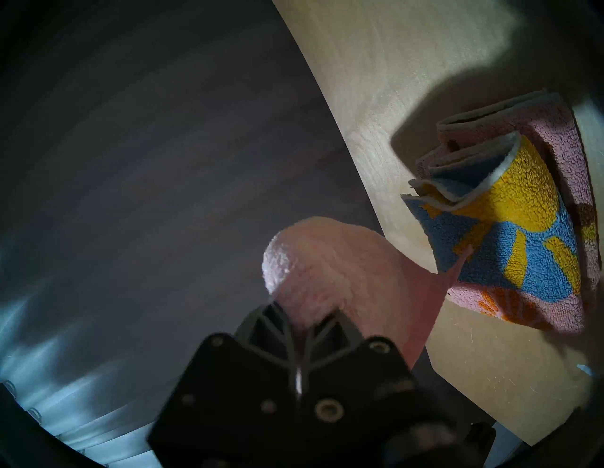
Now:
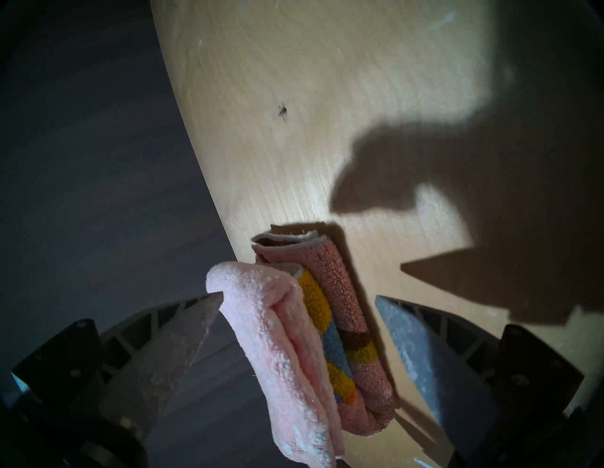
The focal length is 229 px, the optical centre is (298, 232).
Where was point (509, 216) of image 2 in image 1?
moved
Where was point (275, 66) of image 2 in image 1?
out of view
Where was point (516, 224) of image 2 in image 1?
moved
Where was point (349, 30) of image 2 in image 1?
out of view
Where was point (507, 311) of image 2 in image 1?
out of view
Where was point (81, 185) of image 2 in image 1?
[163, 142]
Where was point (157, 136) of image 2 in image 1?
[229, 79]
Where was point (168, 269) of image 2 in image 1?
[261, 214]
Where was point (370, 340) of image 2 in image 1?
[592, 217]
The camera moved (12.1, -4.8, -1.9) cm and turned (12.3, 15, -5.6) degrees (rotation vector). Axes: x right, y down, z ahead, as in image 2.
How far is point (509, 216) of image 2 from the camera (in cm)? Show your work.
In image 1: it moved, so can't triangulate
Estimated depth ≈ 7.7 cm
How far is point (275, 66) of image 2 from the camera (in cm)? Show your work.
In image 1: out of view, so can't triangulate
Estimated depth ≈ 14.6 cm
